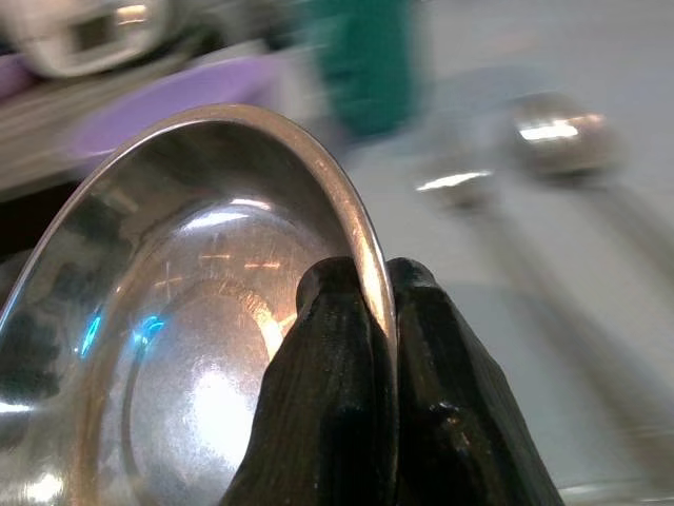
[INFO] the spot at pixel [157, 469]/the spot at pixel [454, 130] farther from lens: spot at pixel [454, 130]
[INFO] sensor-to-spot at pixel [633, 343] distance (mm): 128
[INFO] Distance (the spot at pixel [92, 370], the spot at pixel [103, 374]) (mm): 5
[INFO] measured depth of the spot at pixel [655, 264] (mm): 145
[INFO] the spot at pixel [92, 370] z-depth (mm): 161
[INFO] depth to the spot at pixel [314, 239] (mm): 128
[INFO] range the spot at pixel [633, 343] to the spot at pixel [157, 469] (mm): 151
